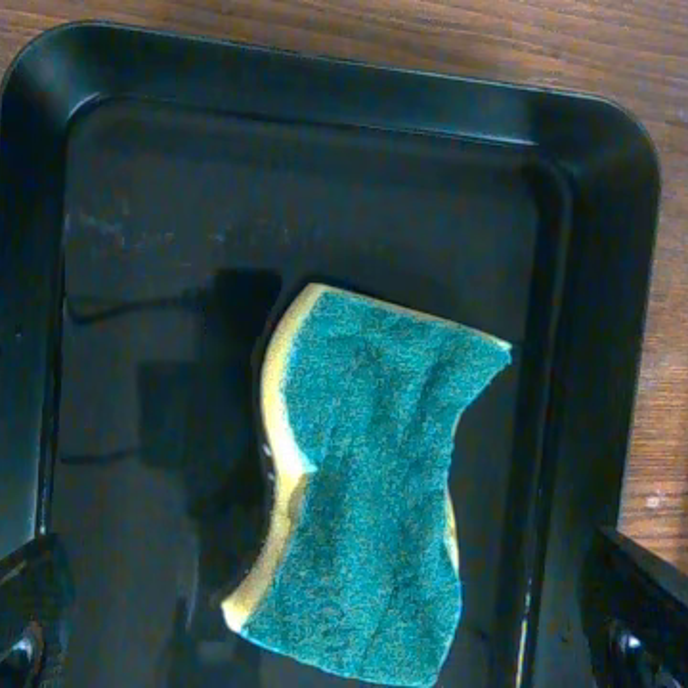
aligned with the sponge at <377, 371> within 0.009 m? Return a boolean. False
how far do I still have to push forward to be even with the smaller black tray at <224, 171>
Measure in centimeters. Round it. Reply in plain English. The remaining forward travel before the fingers are even with the smaller black tray at <224, 171> is 14 cm.
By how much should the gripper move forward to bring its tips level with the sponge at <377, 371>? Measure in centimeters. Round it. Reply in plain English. In the gripper's forward direction, the gap from the tips to the sponge at <377, 371> measures 9 cm.
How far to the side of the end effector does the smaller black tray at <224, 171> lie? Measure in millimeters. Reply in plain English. Lining my fingers up with the smaller black tray at <224, 171> takes a sideways move of 35 mm to the left.
